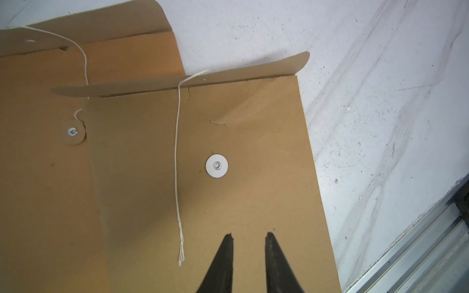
Can I get the width of the white disc? [centimeters]
~2.4 cm
camera to the white disc distance pls
[centimeters]
~17.9 cm
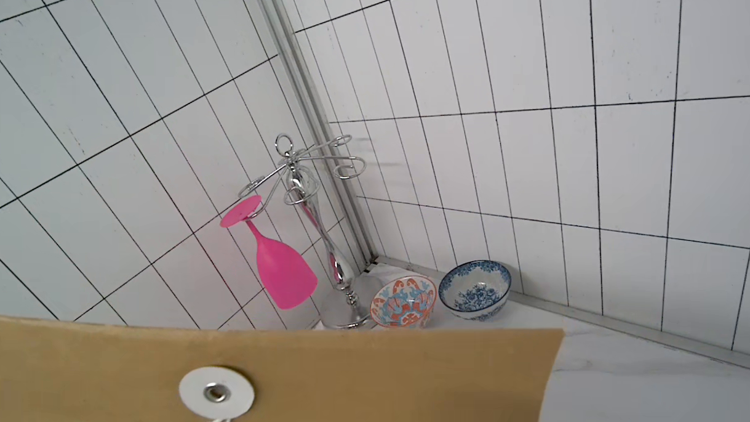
Can I get the width of the white round disc at pixel (216, 392)? [centimeters]
~2.6 cm
camera to the white round disc at pixel (216, 392) distance pls
[centimeters]
~14.4 cm
